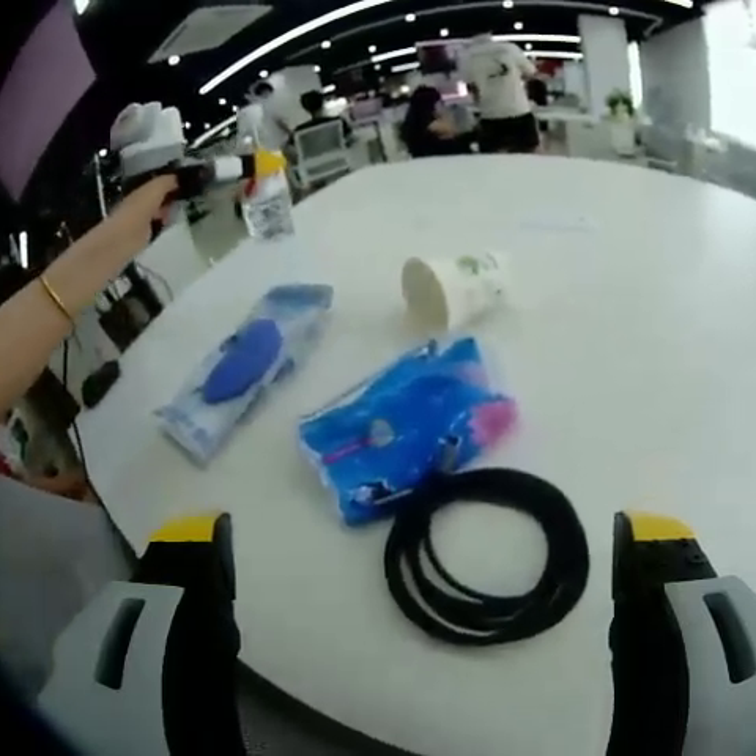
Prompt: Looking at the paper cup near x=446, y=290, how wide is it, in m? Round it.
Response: 0.05

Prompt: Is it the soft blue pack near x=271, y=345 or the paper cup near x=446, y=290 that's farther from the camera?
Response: soft blue pack

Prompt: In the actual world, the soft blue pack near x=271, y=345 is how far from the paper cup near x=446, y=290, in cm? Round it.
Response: 18

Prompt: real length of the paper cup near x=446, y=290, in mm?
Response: 85

